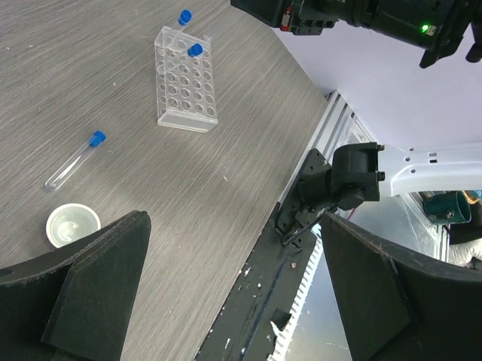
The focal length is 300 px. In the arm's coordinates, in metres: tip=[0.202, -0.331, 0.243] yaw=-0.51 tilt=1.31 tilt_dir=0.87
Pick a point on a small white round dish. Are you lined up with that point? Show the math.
Small white round dish: at (72, 221)
Spot straight below the gripper: (116, 260)
Error right in the picture: about -0.052 m
Error up in the picture: about 0.032 m
Picture right, in the arm's axes = (cos(yaw), sin(yaw)) = (cos(-0.51), sin(-0.51)) = (0.873, -0.488)
Picture up, in the arm's axes = (-sin(yaw), cos(yaw)) = (0.488, 0.873)
Move = error right * picture right + error up * picture up = -0.052 * (0.873, -0.488) + 0.032 * (0.488, 0.873) = (-0.030, 0.053) m
Target = tip + move = (0.202, -0.331) + (-0.030, 0.053) = (0.172, -0.278) m
Length of the move = sqrt((-0.030)^2 + 0.053^2) = 0.061 m
Lined up (within 0.02 m)? 0.061 >= 0.02, so no
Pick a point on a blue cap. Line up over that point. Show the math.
Blue cap: at (186, 15)
Spot straight below the gripper: (116, 260)
Error right in the picture: about 0.014 m
Error up in the picture: about 0.283 m
Picture right, in the arm's axes = (cos(yaw), sin(yaw)) = (cos(-0.51), sin(-0.51)) = (0.873, -0.488)
Picture up, in the arm's axes = (-sin(yaw), cos(yaw)) = (0.488, 0.873)
Move = error right * picture right + error up * picture up = 0.014 * (0.873, -0.488) + 0.283 * (0.488, 0.873) = (0.150, 0.240) m
Target = tip + move = (0.202, -0.331) + (0.150, 0.240) = (0.352, -0.091) m
Length of the move = sqrt(0.150^2 + 0.240^2) = 0.283 m
Lined up to begin with (within 0.02 m)? 0.283 >= 0.02, so no
